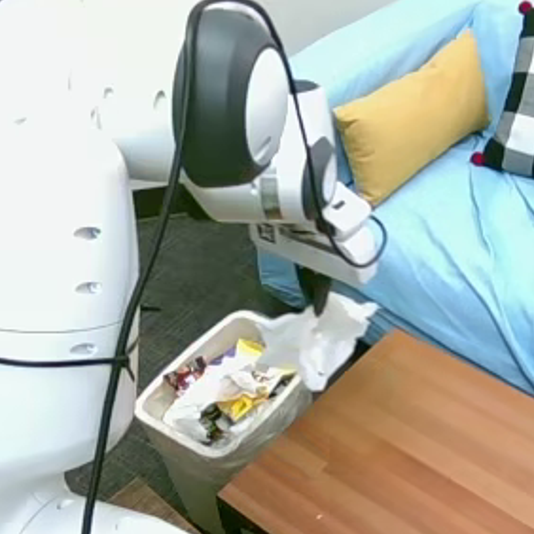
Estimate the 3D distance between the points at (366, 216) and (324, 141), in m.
0.132
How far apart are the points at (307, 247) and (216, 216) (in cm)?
18.3
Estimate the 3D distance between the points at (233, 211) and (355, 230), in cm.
17.2
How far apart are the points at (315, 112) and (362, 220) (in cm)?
15.3
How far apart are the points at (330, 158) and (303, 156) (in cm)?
3.5
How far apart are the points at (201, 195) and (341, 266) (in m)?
0.232
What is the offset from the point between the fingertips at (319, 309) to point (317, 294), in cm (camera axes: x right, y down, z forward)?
-0.2, -1.9, -4.0
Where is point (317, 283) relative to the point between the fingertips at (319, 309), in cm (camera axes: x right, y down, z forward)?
-0.2, -3.3, -5.7
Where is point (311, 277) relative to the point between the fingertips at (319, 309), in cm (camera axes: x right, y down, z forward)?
-1.0, -4.1, -5.6
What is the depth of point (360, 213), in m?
0.947
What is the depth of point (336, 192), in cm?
87.7
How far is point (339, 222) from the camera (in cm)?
93.1
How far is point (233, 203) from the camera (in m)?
0.839
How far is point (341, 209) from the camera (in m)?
0.944
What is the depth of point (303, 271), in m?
1.061
